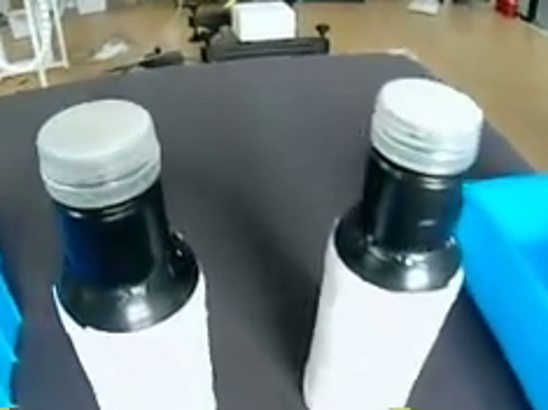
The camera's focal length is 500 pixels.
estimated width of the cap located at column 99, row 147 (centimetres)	4
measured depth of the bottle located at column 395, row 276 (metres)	0.19
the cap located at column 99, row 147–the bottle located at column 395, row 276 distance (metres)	0.12
